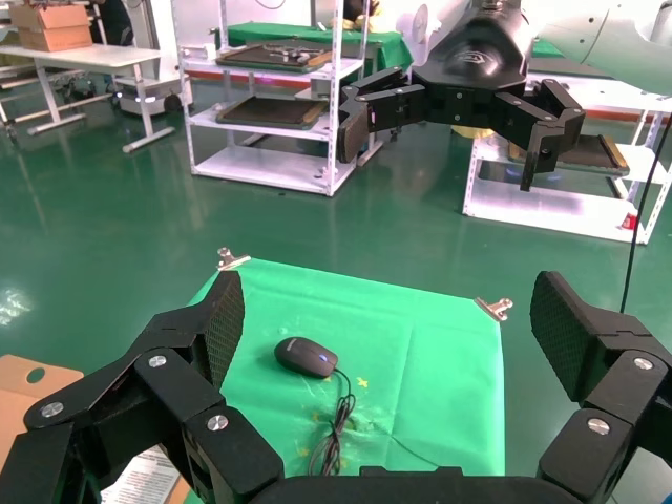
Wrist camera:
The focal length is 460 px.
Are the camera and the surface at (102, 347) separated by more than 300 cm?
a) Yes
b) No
b
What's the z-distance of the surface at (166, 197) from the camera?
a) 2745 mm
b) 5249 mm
a
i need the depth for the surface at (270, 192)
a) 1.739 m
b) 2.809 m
b
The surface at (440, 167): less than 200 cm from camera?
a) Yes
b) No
b
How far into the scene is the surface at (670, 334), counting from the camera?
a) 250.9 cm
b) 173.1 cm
b
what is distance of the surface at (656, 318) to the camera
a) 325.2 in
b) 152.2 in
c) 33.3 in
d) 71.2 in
d
